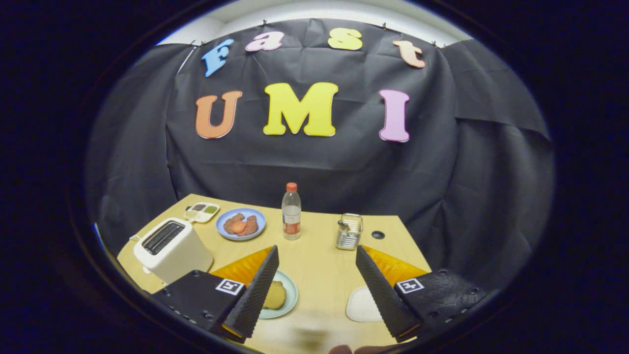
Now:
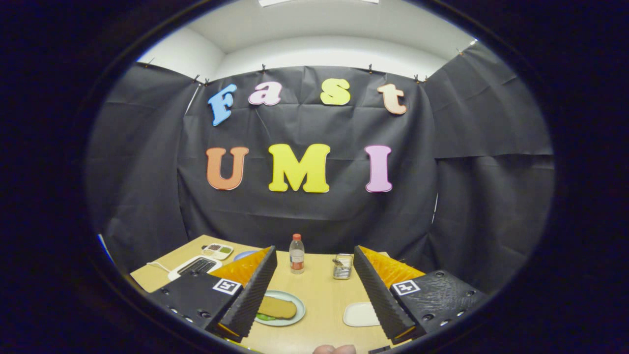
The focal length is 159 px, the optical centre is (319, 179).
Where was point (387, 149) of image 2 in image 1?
[405, 96]
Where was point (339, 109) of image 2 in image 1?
[350, 53]
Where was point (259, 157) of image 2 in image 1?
[254, 98]
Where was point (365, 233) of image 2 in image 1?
[374, 190]
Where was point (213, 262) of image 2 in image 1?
[183, 226]
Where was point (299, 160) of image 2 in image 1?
[300, 99]
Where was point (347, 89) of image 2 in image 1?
[358, 38]
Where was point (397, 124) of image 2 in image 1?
[415, 75]
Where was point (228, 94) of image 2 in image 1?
[224, 47]
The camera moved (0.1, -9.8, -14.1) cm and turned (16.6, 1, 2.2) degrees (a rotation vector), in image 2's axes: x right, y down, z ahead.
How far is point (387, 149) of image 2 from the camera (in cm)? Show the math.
In image 1: (405, 96)
Lens distortion: too large to triangulate
Estimated depth: about 88.1 cm
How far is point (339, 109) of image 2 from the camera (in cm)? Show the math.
In image 1: (350, 53)
Lens distortion: too large to triangulate
Estimated depth: about 88.9 cm
